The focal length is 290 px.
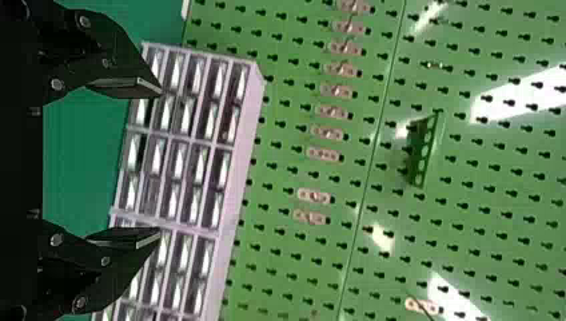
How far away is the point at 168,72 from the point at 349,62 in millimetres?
389

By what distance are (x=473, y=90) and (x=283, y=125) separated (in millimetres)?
433

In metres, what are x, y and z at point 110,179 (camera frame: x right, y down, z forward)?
(-0.322, 0.031, 0.529)

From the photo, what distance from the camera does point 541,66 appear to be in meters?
0.626

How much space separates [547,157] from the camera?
63.2cm

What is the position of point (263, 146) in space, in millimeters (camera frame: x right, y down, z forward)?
(-48, -39, 674)

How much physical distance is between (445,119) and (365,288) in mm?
412

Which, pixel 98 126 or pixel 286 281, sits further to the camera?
pixel 286 281

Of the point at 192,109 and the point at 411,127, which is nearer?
the point at 192,109

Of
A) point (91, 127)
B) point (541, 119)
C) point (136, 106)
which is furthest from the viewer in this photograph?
point (541, 119)

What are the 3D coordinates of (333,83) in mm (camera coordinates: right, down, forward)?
(111, -183, 661)

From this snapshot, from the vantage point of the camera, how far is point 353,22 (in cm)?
65.6

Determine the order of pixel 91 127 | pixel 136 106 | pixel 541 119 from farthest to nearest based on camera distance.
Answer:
pixel 541 119 > pixel 136 106 > pixel 91 127

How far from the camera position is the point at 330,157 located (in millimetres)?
662

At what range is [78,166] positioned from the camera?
44.9 cm

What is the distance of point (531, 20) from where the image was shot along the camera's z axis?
62.5 cm

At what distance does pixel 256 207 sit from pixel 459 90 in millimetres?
531

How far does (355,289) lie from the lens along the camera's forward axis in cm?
67.8

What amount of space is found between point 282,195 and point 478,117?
1.560 ft

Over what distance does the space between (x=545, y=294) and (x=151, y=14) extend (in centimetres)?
102.6

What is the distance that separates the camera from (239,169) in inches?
23.50

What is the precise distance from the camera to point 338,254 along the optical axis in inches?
26.29
